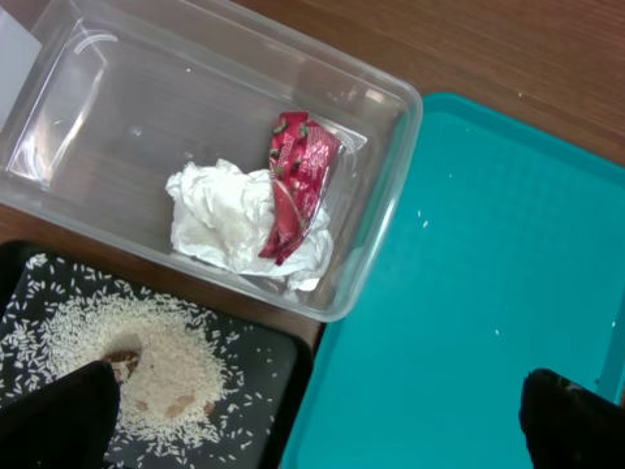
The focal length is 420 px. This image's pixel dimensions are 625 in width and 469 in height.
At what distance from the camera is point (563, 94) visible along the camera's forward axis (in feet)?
1.448

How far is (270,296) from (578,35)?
1.418 ft

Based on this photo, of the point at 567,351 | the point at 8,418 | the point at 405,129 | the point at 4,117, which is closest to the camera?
the point at 8,418

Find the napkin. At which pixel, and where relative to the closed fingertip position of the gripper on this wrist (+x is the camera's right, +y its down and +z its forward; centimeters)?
(228, 216), offset (-6.8, -4.8, 24.6)

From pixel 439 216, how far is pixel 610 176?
0.193 metres

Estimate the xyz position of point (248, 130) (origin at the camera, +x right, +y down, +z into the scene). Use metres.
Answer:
(-0.059, -0.096, 0.393)

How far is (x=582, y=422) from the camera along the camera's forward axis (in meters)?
0.073

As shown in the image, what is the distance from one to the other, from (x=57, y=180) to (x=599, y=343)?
543mm

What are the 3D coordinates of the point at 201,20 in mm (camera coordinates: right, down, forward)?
(-86, -167, 330)

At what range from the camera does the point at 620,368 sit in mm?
416

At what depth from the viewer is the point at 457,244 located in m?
0.411

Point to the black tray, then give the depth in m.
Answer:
(261, 391), 0.381 m

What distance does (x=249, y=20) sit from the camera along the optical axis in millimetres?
302

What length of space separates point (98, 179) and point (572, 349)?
48.4 centimetres

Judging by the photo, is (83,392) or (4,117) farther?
(4,117)

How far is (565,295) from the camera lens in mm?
422

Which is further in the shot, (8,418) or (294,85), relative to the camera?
(294,85)

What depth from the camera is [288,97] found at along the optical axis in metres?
0.396

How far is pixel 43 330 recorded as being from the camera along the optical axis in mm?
361
